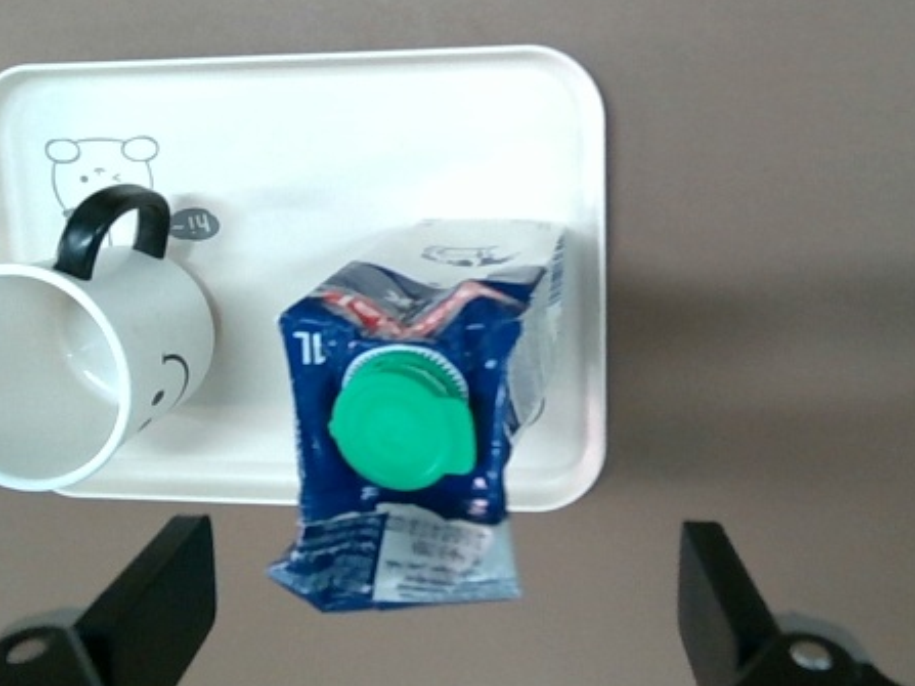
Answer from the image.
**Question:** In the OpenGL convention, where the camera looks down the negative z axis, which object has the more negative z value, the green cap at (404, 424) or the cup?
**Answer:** the cup

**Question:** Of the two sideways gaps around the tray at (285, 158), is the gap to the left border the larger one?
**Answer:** no

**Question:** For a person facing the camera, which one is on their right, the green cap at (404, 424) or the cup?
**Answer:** the cup

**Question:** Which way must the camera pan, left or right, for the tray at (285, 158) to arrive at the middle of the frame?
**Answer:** left

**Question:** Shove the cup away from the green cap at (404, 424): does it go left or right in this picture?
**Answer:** left

